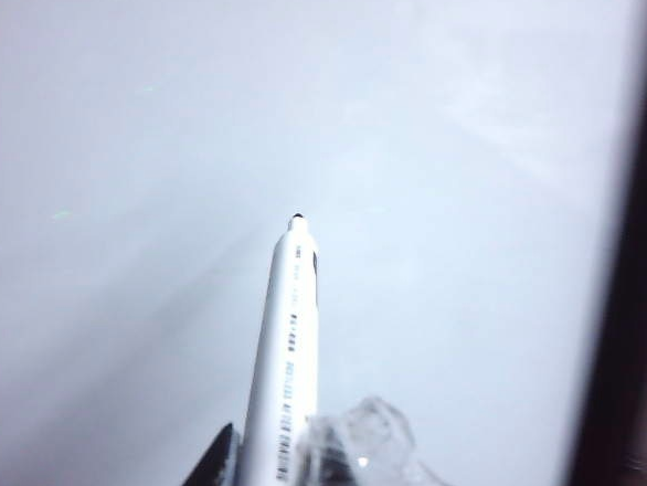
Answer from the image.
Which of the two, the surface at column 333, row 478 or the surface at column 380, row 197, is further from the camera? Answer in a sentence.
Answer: The surface at column 380, row 197 sits farther back.
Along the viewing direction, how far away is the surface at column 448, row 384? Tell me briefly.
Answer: Approximately 35 centimeters.
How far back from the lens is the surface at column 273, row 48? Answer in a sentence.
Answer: I'd say 27 centimeters.
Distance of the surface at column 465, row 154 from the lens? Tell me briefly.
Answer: Approximately 29 centimeters.
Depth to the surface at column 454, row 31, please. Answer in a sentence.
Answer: I'd estimate 26 centimeters.
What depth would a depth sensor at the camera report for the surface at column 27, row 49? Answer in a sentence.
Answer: I'd say 29 centimeters.
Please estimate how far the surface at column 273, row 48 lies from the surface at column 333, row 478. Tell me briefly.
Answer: 24 centimeters or so.
